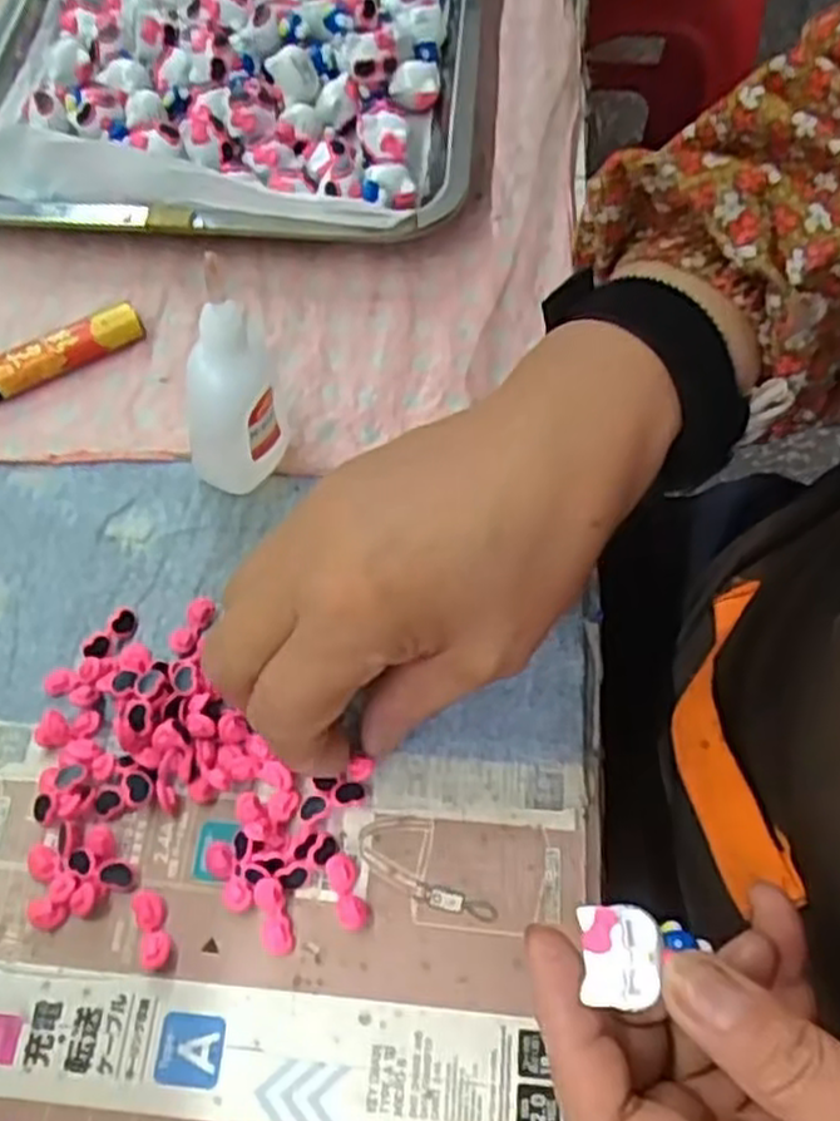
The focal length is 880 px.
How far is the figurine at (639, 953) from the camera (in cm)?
23.5
